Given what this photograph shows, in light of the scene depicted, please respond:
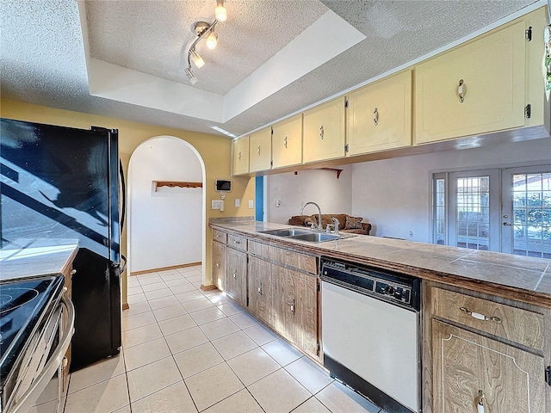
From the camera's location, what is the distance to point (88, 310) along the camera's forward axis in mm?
1854

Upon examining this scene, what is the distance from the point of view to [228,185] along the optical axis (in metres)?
3.56

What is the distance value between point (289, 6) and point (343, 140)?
0.97 metres

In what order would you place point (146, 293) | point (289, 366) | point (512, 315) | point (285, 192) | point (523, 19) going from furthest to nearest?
point (285, 192) → point (146, 293) → point (289, 366) → point (523, 19) → point (512, 315)

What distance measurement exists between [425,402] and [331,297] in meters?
0.67

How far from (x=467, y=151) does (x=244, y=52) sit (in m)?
5.10

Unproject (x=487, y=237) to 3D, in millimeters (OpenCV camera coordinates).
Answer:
(4124, 611, 4770)

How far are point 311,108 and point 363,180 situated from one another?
17.7 ft

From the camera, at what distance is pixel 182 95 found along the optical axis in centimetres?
260

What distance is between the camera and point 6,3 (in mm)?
1165

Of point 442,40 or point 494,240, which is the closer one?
point 442,40

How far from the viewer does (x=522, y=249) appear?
441 cm

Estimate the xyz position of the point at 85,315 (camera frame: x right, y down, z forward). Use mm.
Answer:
(-1423, 816, 1840)

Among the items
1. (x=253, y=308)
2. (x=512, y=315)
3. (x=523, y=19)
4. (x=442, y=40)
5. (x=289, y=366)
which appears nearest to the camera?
(x=512, y=315)

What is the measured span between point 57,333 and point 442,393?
1686 mm

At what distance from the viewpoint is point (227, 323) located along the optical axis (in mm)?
2498

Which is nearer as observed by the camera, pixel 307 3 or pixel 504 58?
pixel 504 58

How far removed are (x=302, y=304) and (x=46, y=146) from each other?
214 centimetres

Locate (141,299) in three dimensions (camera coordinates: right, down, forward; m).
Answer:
(-1.68, 1.17, 3.08)

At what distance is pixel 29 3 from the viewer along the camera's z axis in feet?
3.85

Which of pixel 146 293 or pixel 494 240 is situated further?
pixel 494 240

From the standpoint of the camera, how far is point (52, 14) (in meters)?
1.25

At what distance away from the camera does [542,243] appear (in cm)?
415
